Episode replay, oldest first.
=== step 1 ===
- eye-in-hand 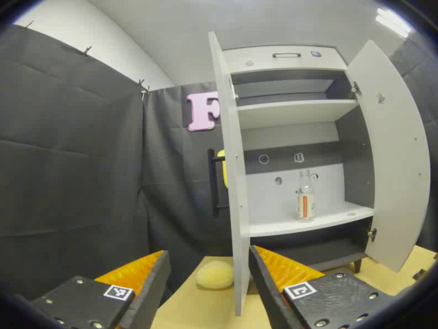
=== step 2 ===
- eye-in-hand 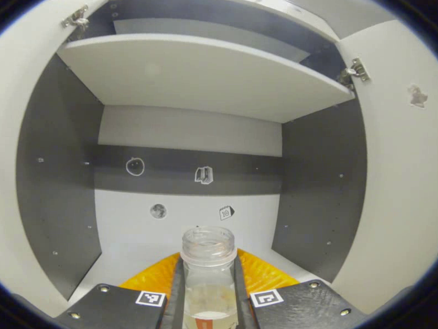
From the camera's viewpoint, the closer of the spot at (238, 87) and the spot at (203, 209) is the spot at (238, 87).
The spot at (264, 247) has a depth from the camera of 48.3 cm.
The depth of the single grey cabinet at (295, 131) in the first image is 78.5 cm.
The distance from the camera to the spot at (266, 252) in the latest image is 47.5 cm.
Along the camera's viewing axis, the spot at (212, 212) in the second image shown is 43.4 cm out.
